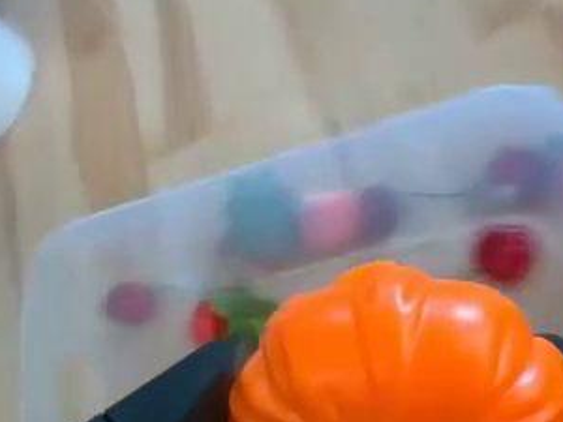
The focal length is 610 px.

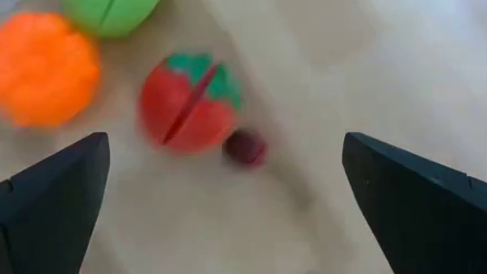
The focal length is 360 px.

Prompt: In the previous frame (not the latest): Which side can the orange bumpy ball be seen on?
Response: right

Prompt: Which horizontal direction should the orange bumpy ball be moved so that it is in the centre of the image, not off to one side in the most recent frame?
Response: right

